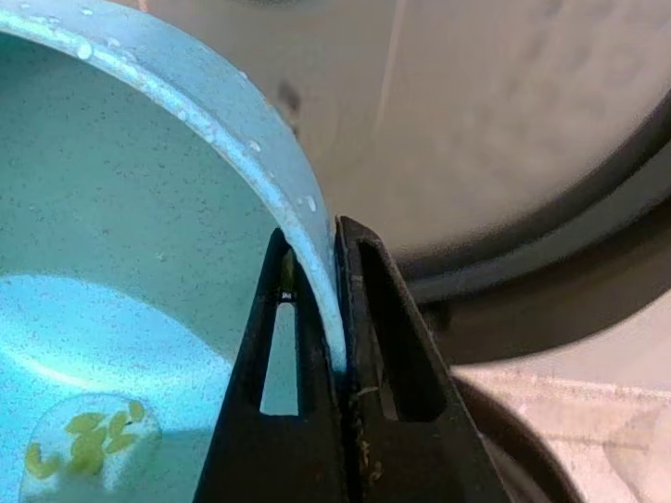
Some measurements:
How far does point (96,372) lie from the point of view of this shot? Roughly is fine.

17cm.

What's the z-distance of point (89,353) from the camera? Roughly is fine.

17cm.

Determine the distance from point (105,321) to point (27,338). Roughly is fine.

2cm.

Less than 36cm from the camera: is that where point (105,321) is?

Yes.

